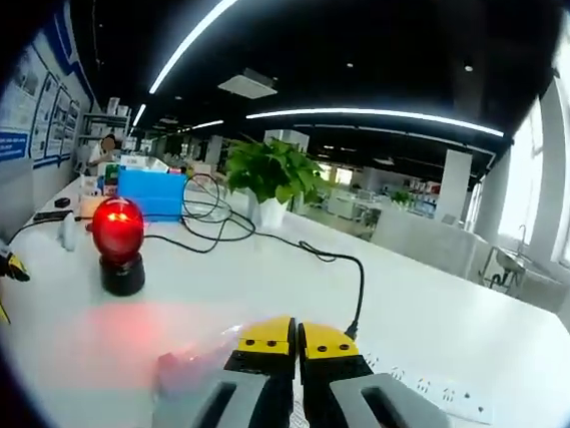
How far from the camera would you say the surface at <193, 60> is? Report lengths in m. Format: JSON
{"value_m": 2.86}
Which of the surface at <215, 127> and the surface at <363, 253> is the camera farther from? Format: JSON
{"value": "surface at <215, 127>"}
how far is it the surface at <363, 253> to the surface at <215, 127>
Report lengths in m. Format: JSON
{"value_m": 5.96}
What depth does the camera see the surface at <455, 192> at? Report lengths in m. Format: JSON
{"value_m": 3.63}
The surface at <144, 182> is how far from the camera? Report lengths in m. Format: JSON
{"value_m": 0.50}
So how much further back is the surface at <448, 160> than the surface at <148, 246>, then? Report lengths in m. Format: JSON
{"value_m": 3.29}
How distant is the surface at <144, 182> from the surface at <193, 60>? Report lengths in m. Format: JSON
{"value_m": 3.81}
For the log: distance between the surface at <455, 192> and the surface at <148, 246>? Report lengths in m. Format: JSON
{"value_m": 5.24}
